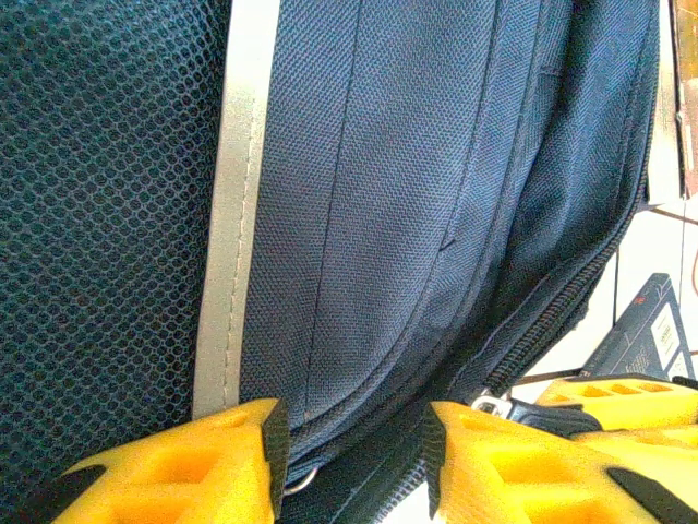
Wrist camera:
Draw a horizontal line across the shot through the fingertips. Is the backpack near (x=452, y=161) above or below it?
The backpack near (x=452, y=161) appears above the fingertips in the shot.

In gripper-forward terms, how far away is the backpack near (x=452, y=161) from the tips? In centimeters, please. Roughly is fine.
4 centimeters from the fingertips.

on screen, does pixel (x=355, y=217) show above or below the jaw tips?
In the shot, pixel (x=355, y=217) is above the jaw tips.

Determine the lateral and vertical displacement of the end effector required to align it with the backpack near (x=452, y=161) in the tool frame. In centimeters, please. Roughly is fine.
Move 2 centimeters right and 5 centimeters up.

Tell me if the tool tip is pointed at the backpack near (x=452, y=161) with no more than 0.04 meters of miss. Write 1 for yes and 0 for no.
0

